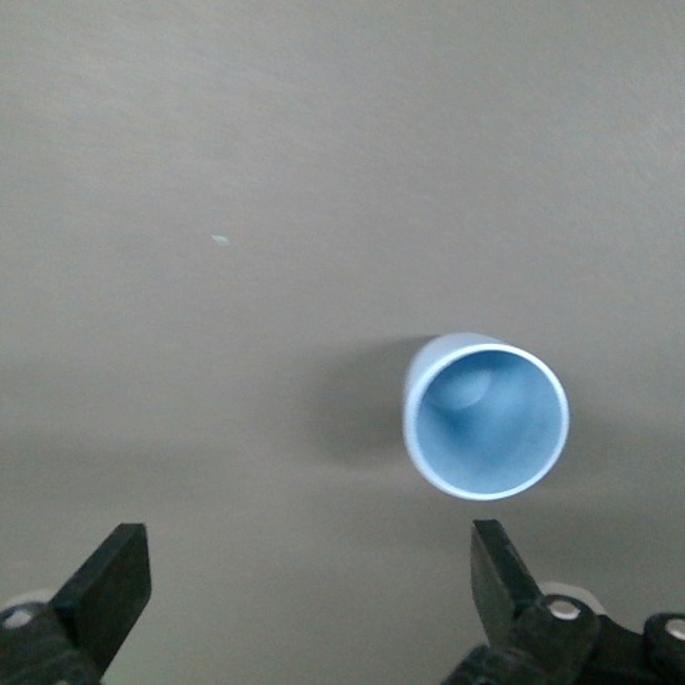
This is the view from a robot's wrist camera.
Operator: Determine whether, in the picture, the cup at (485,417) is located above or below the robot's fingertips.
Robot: above
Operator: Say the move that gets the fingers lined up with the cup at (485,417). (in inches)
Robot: right 3.8 in, up 0.1 in
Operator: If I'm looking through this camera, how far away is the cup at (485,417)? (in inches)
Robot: approximately 13.6 in
